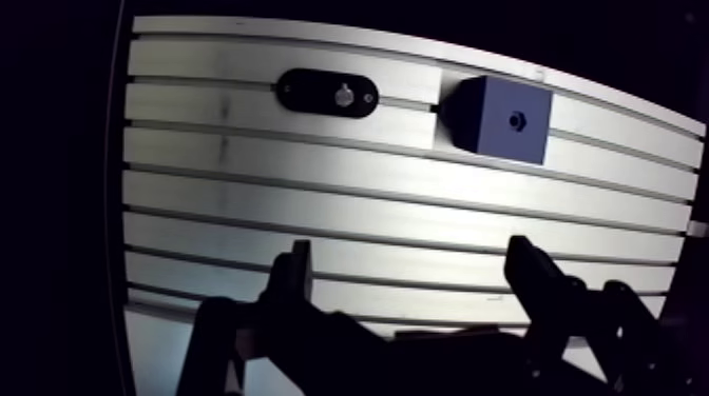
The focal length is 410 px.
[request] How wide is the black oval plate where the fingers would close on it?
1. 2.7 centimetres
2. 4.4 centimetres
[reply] 2
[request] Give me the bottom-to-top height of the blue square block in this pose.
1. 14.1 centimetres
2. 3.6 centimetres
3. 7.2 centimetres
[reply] 3
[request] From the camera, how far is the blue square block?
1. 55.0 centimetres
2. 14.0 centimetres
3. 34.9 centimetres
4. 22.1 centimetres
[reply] 3
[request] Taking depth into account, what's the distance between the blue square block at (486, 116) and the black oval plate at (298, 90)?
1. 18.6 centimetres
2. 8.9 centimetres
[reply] 1
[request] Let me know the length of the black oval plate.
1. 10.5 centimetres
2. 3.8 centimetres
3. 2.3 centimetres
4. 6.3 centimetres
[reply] 1
